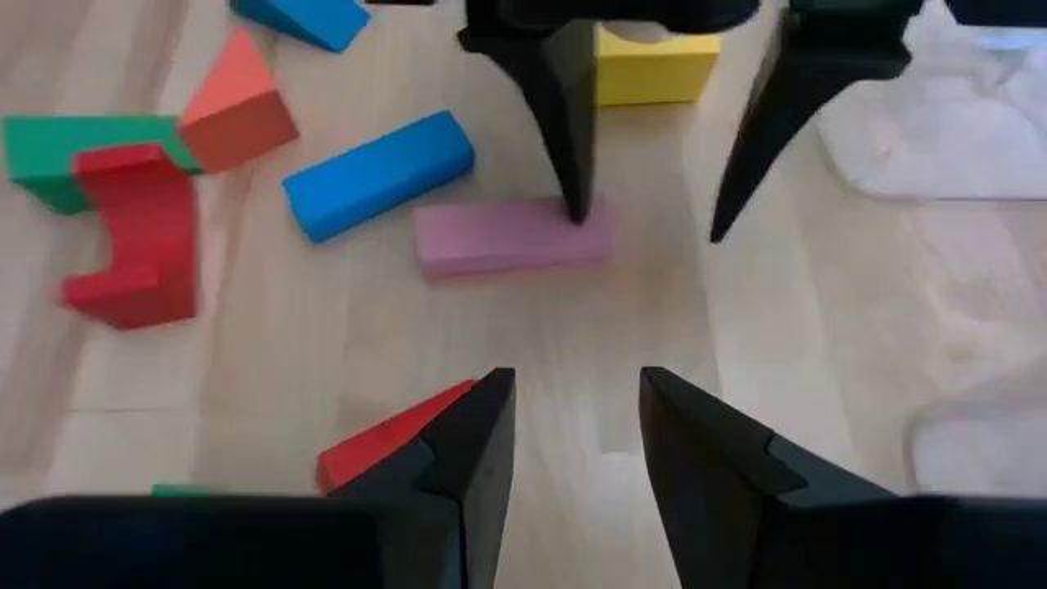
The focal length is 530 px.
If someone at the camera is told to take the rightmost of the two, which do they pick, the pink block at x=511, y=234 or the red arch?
The pink block
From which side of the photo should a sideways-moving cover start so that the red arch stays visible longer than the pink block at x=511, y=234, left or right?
Right
